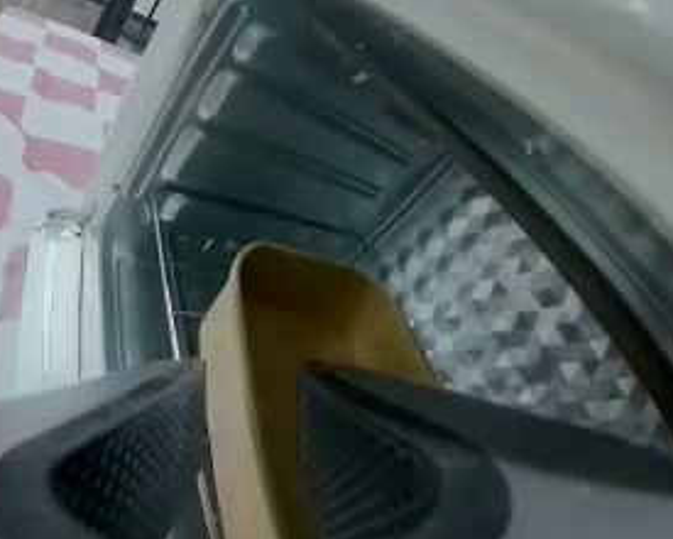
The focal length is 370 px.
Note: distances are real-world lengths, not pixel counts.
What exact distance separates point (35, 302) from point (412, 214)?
291mm

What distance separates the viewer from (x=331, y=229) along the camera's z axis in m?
0.314

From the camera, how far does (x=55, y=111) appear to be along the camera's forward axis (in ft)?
0.943

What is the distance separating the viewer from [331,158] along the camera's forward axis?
9.93 inches

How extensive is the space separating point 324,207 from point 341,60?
4.75 inches

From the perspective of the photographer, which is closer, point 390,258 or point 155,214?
point 155,214

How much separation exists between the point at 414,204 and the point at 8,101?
0.406m

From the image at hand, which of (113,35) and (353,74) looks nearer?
(353,74)

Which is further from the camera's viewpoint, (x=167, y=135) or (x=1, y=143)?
(x=1, y=143)

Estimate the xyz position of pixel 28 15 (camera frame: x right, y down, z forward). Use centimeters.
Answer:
(-44.9, -36.0, 33.8)

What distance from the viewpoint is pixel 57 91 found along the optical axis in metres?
0.305

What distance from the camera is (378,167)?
279 mm

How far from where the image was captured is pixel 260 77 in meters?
0.182

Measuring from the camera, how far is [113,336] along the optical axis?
19.2 centimetres

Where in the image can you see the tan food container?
(287, 373)

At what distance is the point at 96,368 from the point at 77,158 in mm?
220

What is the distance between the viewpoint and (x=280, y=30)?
16.6 centimetres

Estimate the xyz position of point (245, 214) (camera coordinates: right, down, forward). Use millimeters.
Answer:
(-65, -39, 259)
